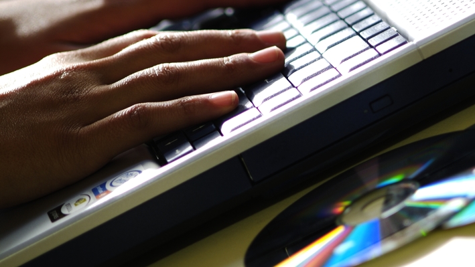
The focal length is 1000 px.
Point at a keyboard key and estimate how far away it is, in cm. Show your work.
Location: (346, 51)
Edge pixels: (325, 59), (364, 41)
Span in pixels = √((364 − 325)² + (59 − 41)²) = 43 px
Physical span ≈ 2.1 cm
Distance from the camera = focal length × physical span / span in pixels = 1000 × 2.1 / 43 = 48.8 cm
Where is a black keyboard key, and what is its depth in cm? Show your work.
Location: (267, 89)
Edge pixels: (248, 97), (287, 81)
Span in pixels = √((287 − 248)² + (97 − 81)²) = 42 px
Physical span ≈ 2.1 cm
Distance from the camera = focal length × physical span / span in pixels = 1000 × 2.1 / 42 = 50.0 cm
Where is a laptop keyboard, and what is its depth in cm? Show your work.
Location: (307, 53)
Edge pixels: (153, 142), (364, 3)
Span in pixels = √((364 − 153)² + (142 − 3)²) = 253 px
Physical span ≈ 12.5 cm
Distance from the camera = focal length × physical span / span in pixels = 1000 × 12.5 / 253 = 49.4 cm
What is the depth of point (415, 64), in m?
0.469
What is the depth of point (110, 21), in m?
0.589
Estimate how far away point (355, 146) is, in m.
0.473
